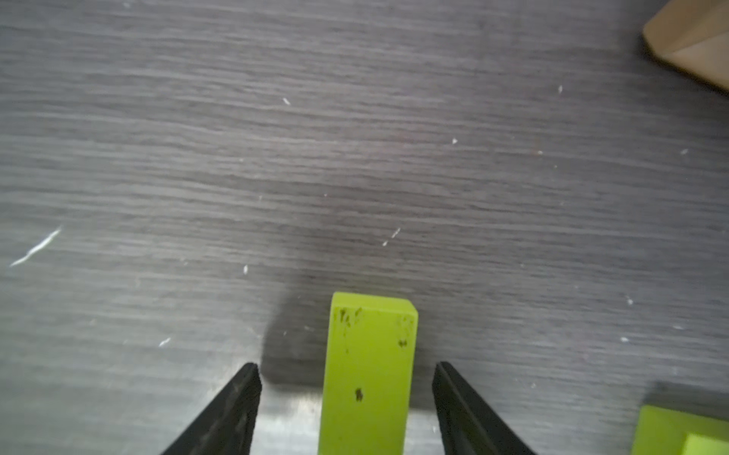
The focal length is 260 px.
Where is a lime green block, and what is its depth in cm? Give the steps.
Position in the image: (373, 324)
Endpoints: (325, 373), (410, 382)
Apparent size = sqrt((410 - 325)**2 + (382 - 373)**2) = 85 px
Actual size ~ 2.7 cm
Distance from the camera = focal length * actual size / apparent size = 260 * 2.7 / 85 = 8.3 cm
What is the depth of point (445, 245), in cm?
9.7
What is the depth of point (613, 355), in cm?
9.7
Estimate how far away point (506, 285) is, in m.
0.097
